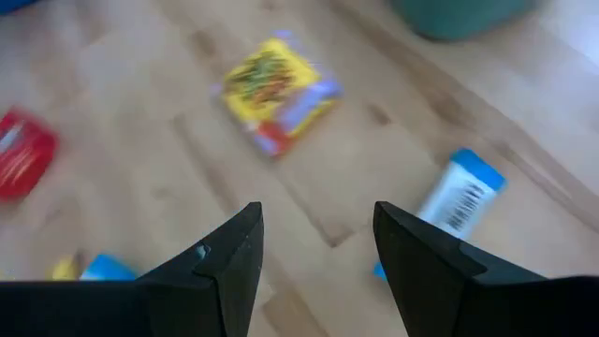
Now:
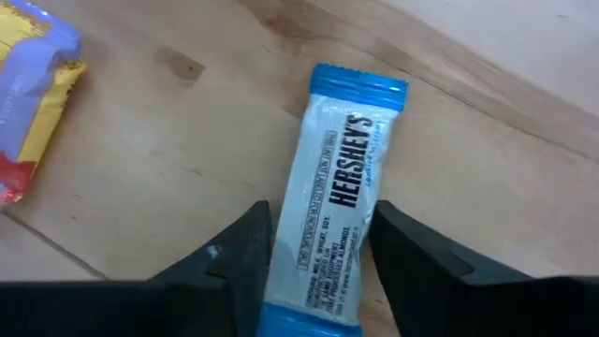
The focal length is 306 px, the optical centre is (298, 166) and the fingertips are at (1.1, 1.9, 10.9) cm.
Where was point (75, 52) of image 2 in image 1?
[331, 94]
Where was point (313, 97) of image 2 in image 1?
[452, 163]
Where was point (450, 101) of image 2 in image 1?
[534, 191]
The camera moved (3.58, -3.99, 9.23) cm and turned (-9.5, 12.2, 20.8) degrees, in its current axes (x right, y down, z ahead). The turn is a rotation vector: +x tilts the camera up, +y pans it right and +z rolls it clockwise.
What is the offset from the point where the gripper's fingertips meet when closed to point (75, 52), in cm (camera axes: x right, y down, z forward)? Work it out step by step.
In image 1: (331, 94)
Lens distortion: small
Corrected for the turn = (331, 94) rotated by (9.5, -12.2, -20.8) degrees = (228, 42)
Parallax in x = 228 - 75 = 153 px
Pixels from centre = 228 - 298 = -70 px
Depth = (focal length × move right - pixels from centre × move ahead) / parallax = (306 × 3.58 - (-70) × 9.23) / 153 = (1095.48 - (-646.1)) / 153 = 1741.58 / 153 = 11.4 cm
Right of the camera = (x - centre x) × depth / focal length = (75 - 298) × 11.4 / 306 = -8.3 cm
Down from the camera = (y - centre y) × depth / focal length = (52 - 166) × 11.4 / 306 = -4.2 cm
From the fingertips = (right, down, depth) - fingertips = (-8.3, -4.2, 11.4) - (1.1, 1.9, 10.9) = (-9.4, -6.1, 0.5) cm
Between the fingers? no
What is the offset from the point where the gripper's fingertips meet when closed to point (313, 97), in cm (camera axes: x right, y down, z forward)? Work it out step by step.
In image 1: (452, 163)
Lens distortion: small
Corrected for the turn = (452, 163) rotated by (9.5, -12.2, -20.8) degrees = (362, 74)
Parallax in x = 362 - 313 = 49 px
Pixels from centre = 362 - 298 = 64 px
Depth = (focal length × move right - pixels from centre × move ahead) / parallax = (306 × 3.58 - 64 × 9.23) / 49 = (1095.48 - 590.72) / 49 = 504.76 / 49 = 10.3 cm
Right of the camera = (x - centre x) × depth / focal length = (313 - 298) × 10.3 / 306 = 0.5 cm
Down from the camera = (y - centre y) × depth / focal length = (97 - 166) × 10.3 / 306 = -2.3 cm
From the fingertips = (right, down, depth) - fingertips = (0.5, -2.3, 10.3) - (1.1, 1.9, 10.9) = (-0.6, -4.2, -0.6) cm
Between the fingers? no
